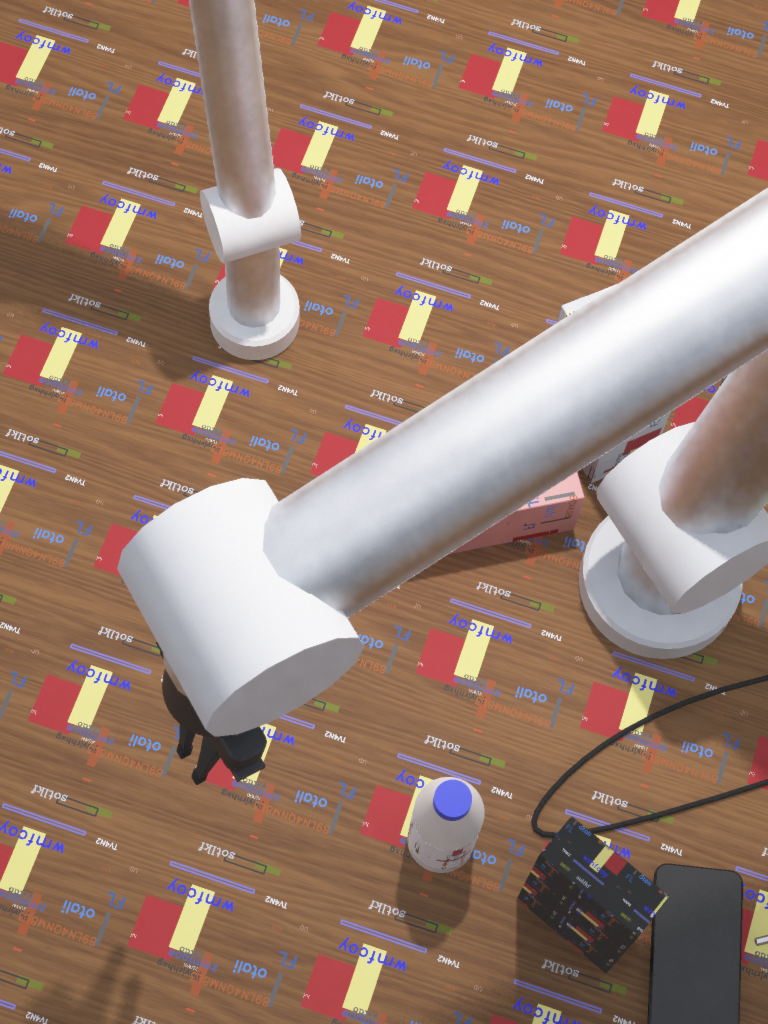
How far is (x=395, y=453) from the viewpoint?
112.5 cm

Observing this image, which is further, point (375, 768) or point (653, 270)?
point (375, 768)

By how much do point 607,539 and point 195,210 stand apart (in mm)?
521

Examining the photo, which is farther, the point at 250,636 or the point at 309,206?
the point at 309,206

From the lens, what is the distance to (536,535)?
1.71m

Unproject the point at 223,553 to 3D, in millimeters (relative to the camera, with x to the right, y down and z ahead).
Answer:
(-95, 24, 1116)

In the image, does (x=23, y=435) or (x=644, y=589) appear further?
(x=23, y=435)

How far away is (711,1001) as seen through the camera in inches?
60.97

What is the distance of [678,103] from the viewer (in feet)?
6.27

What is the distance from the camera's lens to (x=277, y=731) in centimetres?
163.2

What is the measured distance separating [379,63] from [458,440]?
0.90m

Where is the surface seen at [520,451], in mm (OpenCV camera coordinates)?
(80, -36, 1114)

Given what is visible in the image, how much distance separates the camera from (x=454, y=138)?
1.88 m

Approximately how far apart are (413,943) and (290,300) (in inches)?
23.56

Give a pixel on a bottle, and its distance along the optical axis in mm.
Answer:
[445,824], 1488 mm

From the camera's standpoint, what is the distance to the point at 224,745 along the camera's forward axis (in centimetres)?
126.2

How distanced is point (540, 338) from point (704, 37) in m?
0.92

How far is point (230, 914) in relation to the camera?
1.57 m
